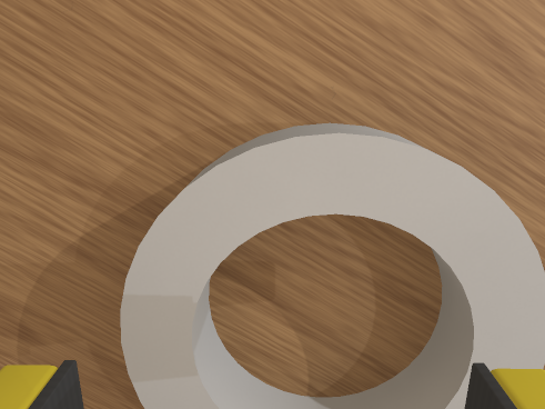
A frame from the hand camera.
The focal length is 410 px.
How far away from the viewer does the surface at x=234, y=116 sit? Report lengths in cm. 11.8
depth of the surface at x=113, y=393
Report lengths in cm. 14.8
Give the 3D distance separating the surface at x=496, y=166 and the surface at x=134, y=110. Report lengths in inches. 4.2
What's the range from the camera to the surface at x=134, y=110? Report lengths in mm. 119
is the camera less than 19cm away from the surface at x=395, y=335 yes
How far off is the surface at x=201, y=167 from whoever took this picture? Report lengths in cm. 12.3
